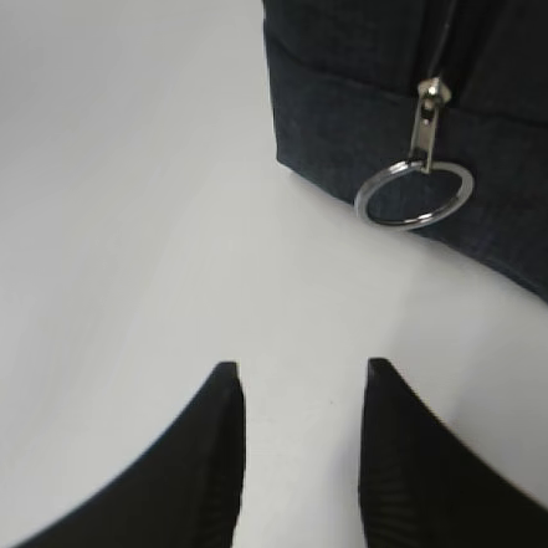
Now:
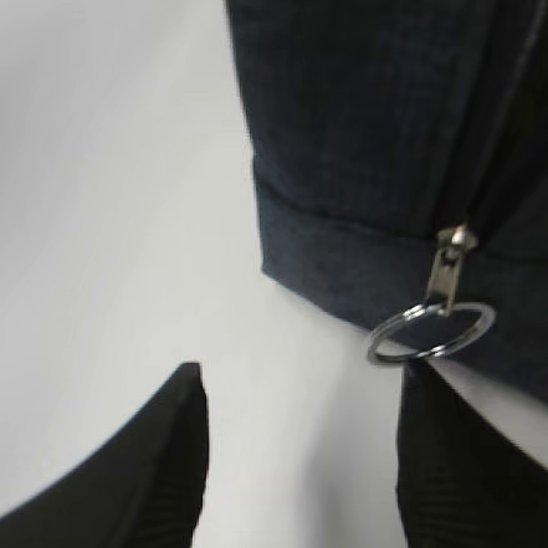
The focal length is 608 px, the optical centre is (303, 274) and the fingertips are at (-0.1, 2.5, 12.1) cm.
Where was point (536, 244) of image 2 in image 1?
[498, 95]
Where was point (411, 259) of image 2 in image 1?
[397, 115]
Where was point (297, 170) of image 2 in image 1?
[298, 19]
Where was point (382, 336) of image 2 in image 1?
[373, 199]
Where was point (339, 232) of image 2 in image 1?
[335, 88]
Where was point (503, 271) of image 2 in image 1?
[475, 127]
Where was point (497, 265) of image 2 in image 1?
[469, 120]
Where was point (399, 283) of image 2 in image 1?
[389, 146]
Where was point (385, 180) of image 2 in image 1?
[372, 30]
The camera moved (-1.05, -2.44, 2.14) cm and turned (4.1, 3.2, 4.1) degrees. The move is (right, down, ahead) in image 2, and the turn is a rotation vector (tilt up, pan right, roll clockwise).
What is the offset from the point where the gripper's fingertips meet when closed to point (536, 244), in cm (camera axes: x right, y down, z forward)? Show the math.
Match in image 1: (498, 95)
Lens distortion: small
Corrected for the turn = (498, 95) rotated by (-4.1, -3.2, -4.1) degrees = (447, 132)
Shift in y = 132 - 244 = -112 px
Pixels from centre = 132 - 274 = -142 px
Depth = (focal length * move down - pixels from centre * move ahead) / shift = (608 * (-2.44) - (-142) * 2.14) / (-112) = (-1483.52 - (-303.88)) / (-112) = -1179.64 / (-112) = 10.5 cm
Right of the camera = (x - centre x) * depth / focal length = (536 - 303) * 10.5 / 608 = 4.0 cm
Down from the camera = (y - centre y) * depth / focal length = (244 - 274) * 10.5 / 608 = -0.5 cm
From the fingertips = (right, down, depth) - fingertips = (4.0, -0.5, 10.5) - (-0.1, 2.5, 12.1) = (4.1, -3.0, -1.6) cm
Between the fingers? no
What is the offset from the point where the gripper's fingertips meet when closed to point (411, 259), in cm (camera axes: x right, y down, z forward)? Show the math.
Match in image 1: (397, 115)
Lens distortion: small
Corrected for the turn = (397, 115) rotated by (-4.1, -3.2, -4.1) degrees = (351, 157)
Shift in y = 157 - 259 = -102 px
Pixels from centre = 157 - 274 = -117 px
Depth = (focal length * move down - pixels from centre * move ahead) / shift = (608 * (-2.44) - (-117) * 2.14) / (-102) = (-1483.52 - (-250.38)) / (-102) = -1233.14 / (-102) = 12.1 cm
Right of the camera = (x - centre x) * depth / focal length = (411 - 303) * 12.1 / 608 = 2.1 cm
Down from the camera = (y - centre y) * depth / focal length = (259 - 274) * 12.1 / 608 = -0.3 cm
From the fingertips = (right, down, depth) - fingertips = (2.1, -0.3, 12.1) - (-0.1, 2.5, 12.1) = (2.2, -2.8, 0.0) cm
Between the fingers? no
